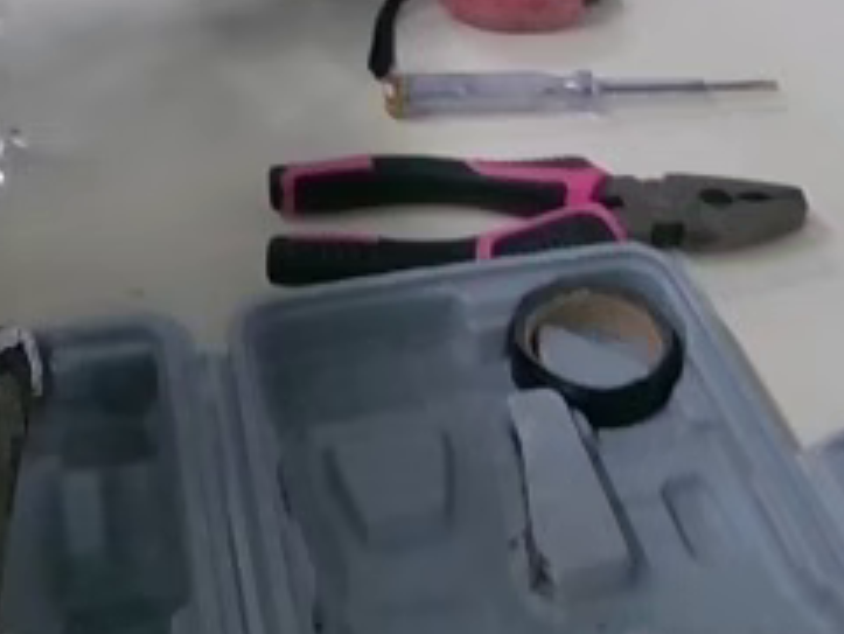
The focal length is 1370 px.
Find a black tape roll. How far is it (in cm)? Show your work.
Position in the image: (604, 313)
Edges: (516, 309), (673, 388)
Apparent span = √((673 - 516)² + (388 - 309)²) = 176 px
Actual span ≈ 4.4 cm
Depth = focal length · actual span / apparent span = 1370 · 4.4 / 176 = 34.3 cm
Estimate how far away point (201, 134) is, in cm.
43.8
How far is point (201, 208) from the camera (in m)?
0.411
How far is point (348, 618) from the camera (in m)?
0.279
